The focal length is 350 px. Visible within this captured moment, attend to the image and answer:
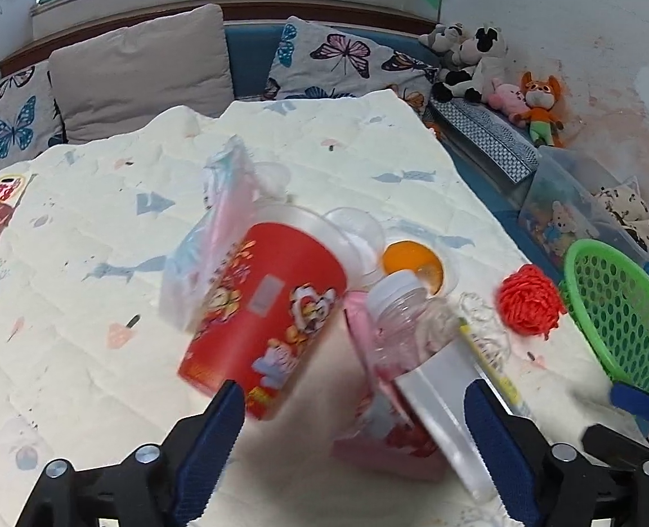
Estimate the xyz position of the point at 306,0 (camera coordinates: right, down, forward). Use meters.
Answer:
(-0.108, -1.196, 1.239)

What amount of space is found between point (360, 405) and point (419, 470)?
5.5 centimetres

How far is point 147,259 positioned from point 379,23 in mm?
1538

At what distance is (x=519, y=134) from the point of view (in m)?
0.950

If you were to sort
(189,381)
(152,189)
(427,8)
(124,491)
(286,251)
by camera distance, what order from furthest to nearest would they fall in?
1. (427,8)
2. (152,189)
3. (286,251)
4. (189,381)
5. (124,491)

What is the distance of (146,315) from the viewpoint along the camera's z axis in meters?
0.241

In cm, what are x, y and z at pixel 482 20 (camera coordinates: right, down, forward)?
(63.2, -105.7, 109.3)

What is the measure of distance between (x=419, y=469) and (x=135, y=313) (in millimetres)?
231

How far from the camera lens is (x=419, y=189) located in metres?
0.399

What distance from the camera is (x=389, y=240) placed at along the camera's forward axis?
32.6cm

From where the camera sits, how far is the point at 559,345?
262mm

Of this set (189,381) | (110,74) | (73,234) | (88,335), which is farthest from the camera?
(110,74)

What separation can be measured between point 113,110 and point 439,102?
1157mm

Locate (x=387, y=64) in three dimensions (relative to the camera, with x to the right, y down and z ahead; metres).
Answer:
(0.208, -0.714, 1.073)

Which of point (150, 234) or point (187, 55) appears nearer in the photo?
point (150, 234)

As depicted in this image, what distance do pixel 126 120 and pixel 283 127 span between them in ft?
2.462

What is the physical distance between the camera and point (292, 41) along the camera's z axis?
97.9 cm

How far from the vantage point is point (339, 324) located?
0.840ft

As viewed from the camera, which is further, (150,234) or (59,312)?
(150,234)

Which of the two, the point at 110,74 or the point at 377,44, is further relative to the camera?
the point at 377,44

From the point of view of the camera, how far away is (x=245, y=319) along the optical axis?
0.176 metres

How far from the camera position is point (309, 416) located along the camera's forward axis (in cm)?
20.6

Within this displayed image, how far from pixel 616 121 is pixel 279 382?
1189 millimetres
